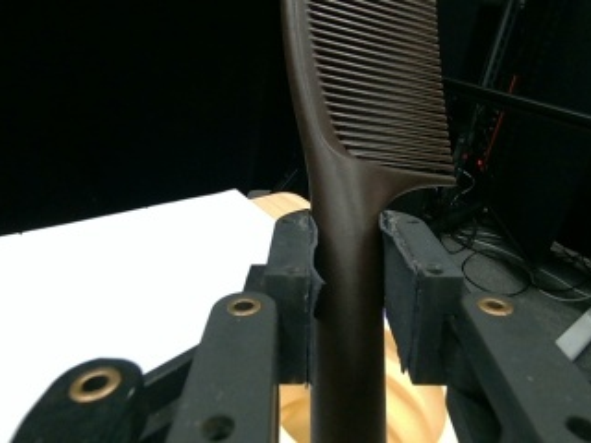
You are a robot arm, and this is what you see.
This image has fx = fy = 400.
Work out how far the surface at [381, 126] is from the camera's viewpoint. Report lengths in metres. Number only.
0.109
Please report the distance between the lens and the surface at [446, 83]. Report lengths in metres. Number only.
1.024
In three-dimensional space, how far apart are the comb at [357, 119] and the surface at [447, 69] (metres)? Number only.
1.479
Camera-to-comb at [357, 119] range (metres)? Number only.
0.105
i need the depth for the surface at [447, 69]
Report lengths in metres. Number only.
1.390
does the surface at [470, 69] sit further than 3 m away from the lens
no
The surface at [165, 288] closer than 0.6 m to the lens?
yes
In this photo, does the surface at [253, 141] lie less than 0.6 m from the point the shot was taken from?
no
